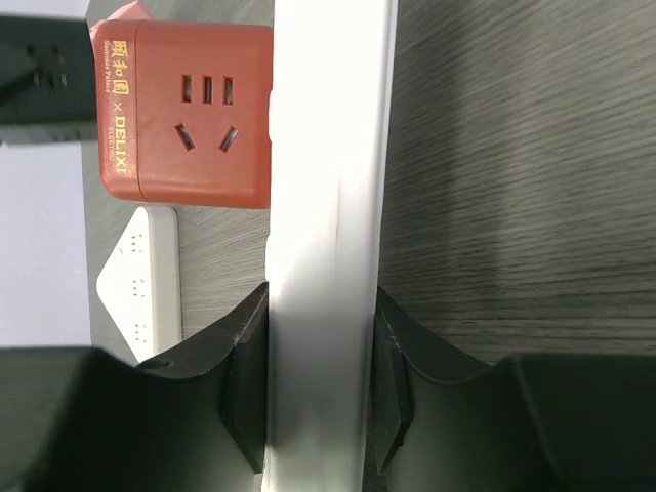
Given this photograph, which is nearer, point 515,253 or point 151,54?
point 151,54

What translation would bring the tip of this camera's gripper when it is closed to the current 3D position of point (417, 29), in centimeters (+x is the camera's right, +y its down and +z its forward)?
(3.9, -10.8, 1.7)

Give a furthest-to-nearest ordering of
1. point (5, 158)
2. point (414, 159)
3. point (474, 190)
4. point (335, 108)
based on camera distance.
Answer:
point (5, 158), point (414, 159), point (474, 190), point (335, 108)

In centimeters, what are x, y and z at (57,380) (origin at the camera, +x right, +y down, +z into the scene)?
(-2.3, 1.1, 3.3)

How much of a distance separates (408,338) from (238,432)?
0.135 feet

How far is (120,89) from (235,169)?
41 mm

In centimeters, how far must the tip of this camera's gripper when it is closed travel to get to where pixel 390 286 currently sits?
4.3

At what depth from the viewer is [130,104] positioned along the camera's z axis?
118 millimetres

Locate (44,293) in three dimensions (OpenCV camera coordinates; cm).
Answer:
(-52.7, 8.9, 73.4)

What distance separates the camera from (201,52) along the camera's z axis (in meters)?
0.116

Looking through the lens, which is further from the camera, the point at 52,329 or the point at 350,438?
the point at 52,329

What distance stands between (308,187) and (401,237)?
81mm

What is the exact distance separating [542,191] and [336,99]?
0.076 metres

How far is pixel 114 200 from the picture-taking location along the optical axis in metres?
0.570

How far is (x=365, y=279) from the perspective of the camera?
107 millimetres

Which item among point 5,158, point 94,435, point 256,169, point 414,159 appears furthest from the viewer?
point 5,158

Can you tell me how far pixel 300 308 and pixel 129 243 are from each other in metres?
0.328

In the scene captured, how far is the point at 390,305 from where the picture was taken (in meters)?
0.118

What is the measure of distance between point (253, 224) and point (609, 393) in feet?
0.826

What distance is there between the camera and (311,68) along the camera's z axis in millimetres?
99

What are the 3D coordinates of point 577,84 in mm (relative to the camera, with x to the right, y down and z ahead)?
(76, -49, 121)

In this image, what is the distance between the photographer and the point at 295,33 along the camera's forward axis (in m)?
0.099

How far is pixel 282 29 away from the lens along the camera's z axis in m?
0.100

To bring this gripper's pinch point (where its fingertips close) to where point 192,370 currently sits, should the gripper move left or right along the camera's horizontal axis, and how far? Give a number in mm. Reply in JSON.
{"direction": "left", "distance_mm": 21}

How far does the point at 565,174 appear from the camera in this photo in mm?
124

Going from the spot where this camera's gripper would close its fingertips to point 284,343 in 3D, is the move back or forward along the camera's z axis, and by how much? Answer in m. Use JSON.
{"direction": "back", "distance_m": 0.041}

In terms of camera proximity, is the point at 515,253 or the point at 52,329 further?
the point at 52,329
